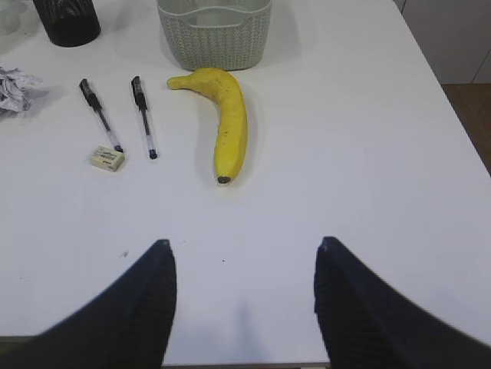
- What's the approach distance from the fingertips to the banana at (228, 122), in meters? Leave out the unit.
= 0.309
- How far must I translate sideways so my jaws align with the banana at (228, 122), in meters? Leave out the unit. Count left as positive.
= +0.011
